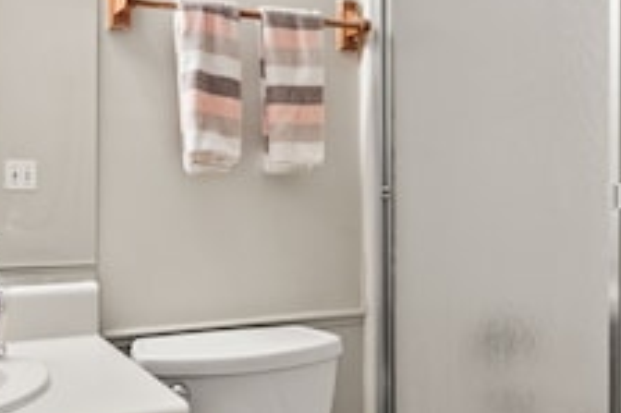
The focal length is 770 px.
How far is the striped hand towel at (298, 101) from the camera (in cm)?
182.4
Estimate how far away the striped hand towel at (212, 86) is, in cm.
172.6
